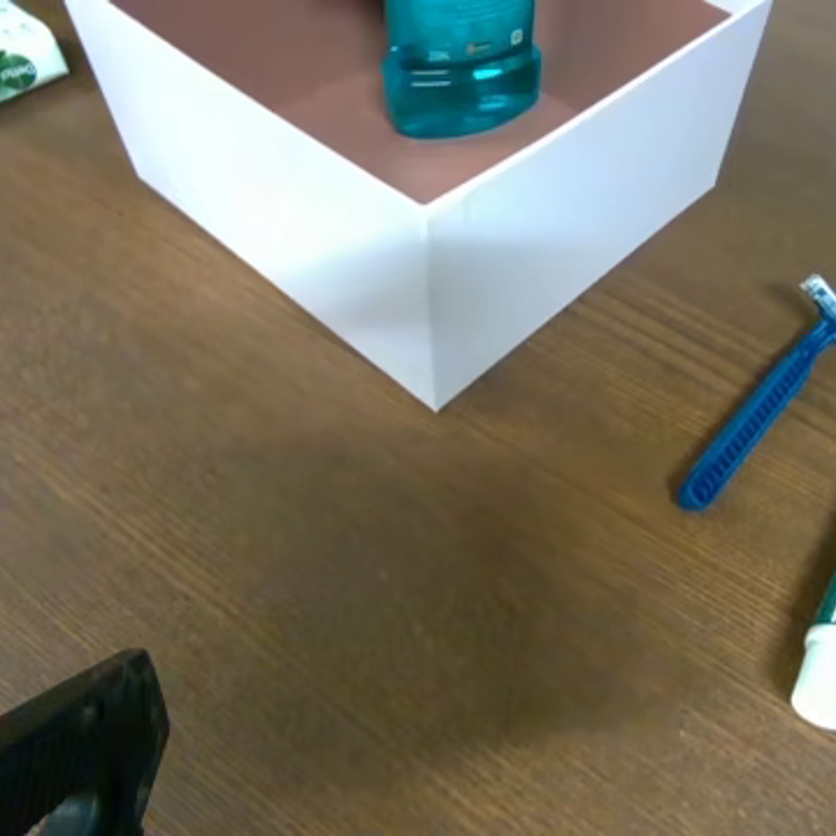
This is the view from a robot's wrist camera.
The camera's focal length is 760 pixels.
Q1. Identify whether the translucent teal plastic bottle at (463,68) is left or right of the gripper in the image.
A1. It's left for the translucent teal plastic bottle at (463,68).

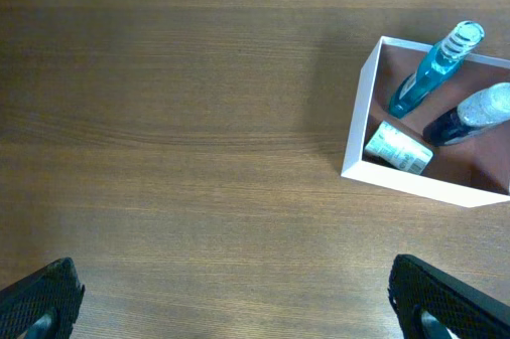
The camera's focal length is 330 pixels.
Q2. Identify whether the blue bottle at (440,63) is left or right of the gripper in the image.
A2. It's right for the blue bottle at (440,63).

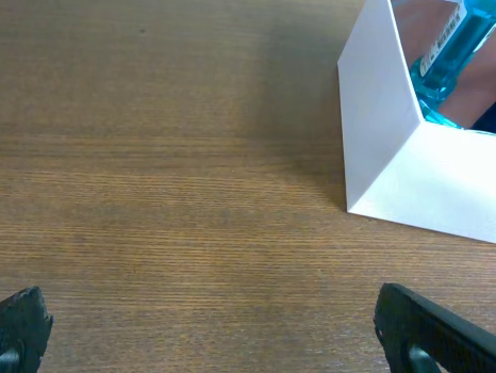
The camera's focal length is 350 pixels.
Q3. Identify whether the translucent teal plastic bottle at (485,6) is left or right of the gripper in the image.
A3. It's right for the translucent teal plastic bottle at (485,6).

